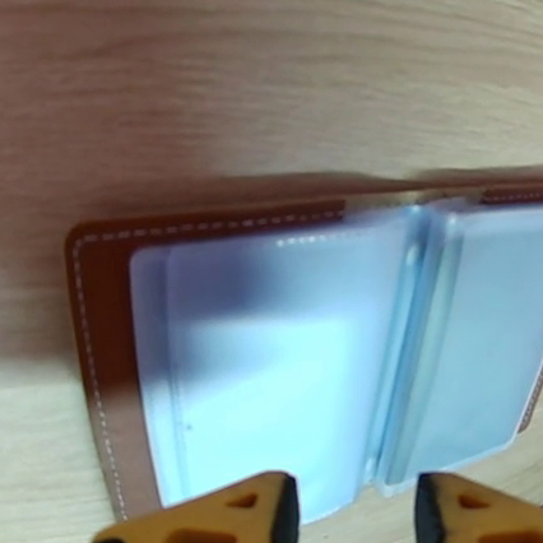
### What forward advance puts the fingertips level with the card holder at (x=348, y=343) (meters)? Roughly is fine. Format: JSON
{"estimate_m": 0.04}

